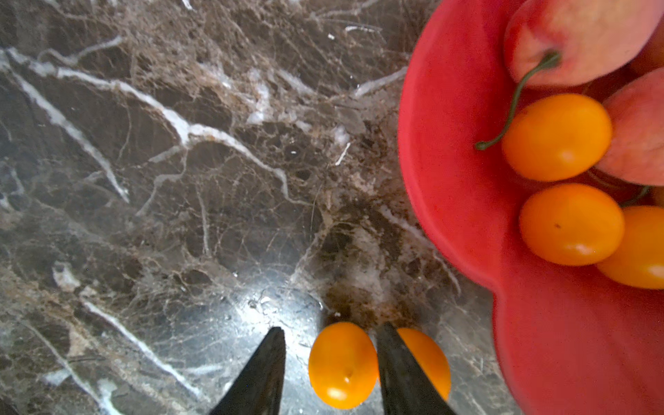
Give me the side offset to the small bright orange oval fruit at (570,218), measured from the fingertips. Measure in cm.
9.6 cm right.

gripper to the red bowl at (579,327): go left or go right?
Right.

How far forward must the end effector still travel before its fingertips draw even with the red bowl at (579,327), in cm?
0.6 cm.

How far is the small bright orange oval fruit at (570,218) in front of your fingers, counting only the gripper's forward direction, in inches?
0.8 in.

